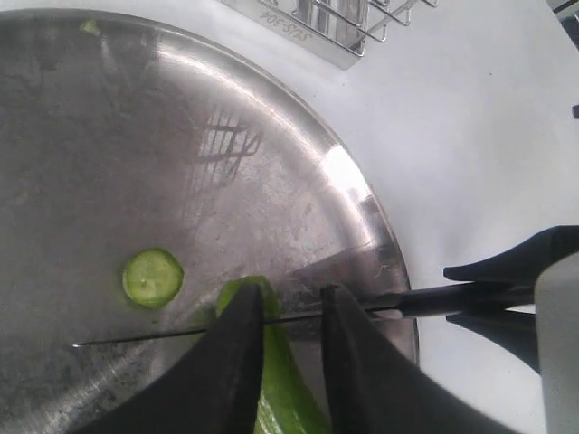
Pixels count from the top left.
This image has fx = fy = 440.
Q: Between the plate at pixel (146, 137) and the vegetable at pixel (154, 273), what's the distance?
(A) 61 mm
(B) 31 mm
A: A
Q: How wide must the gripper open to fit around the vegetable at pixel (154, 273)?
(A) 11 mm
(B) 6 mm
(C) 21 mm
(D) 40 mm
A: C
